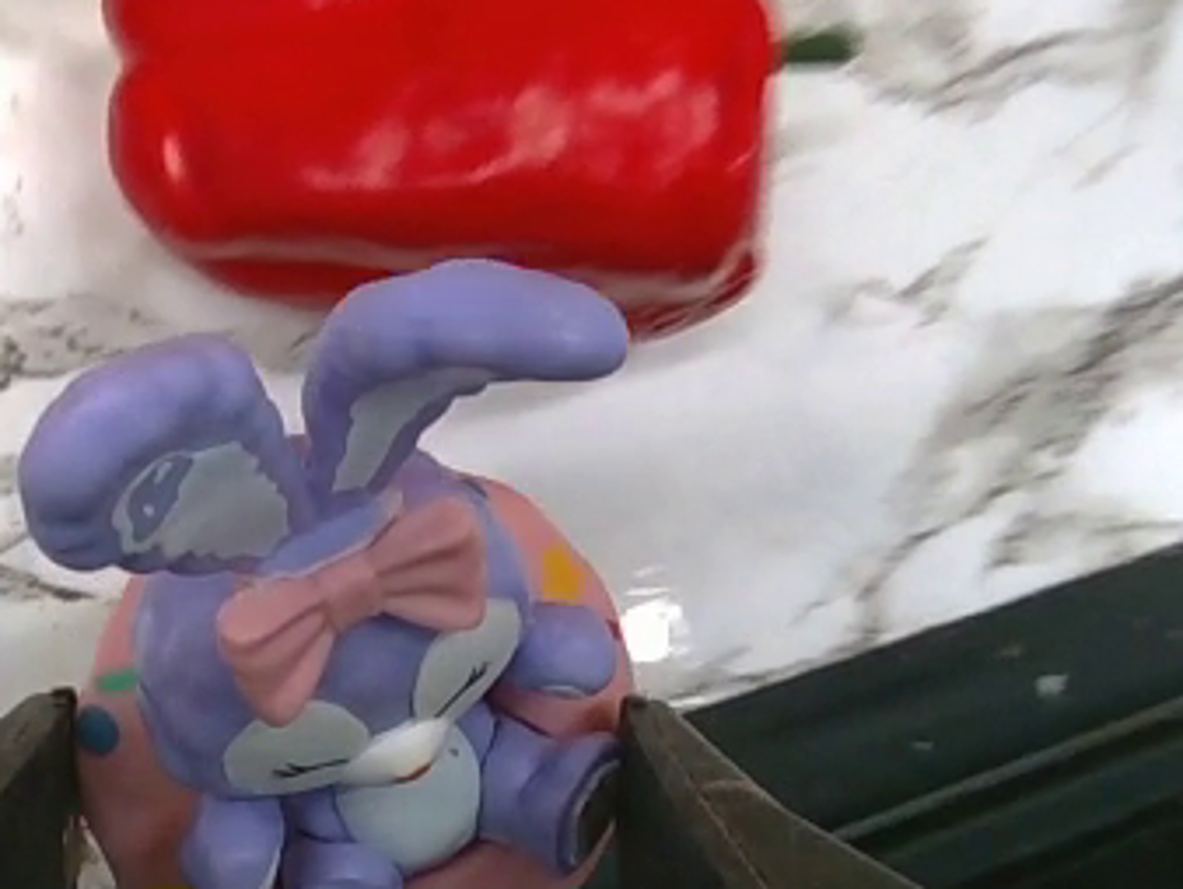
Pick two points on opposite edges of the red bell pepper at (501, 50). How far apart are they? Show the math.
Real size ≈ 8.0 cm
Endpoints: (124, 50), (775, 50)
Apparent size = 775 - 124 = 651 px
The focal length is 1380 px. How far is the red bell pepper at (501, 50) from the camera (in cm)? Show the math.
Distance = focal length · real size / apparent size = 1380 · 8.0 / 651 = 17.0 cm
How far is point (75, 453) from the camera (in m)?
0.08
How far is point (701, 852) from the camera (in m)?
0.10
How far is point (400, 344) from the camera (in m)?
0.09
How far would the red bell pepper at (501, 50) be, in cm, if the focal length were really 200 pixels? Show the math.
Distance = focal length · real size / apparent size = 200 · 8.0 / 651 = 2.5 cm
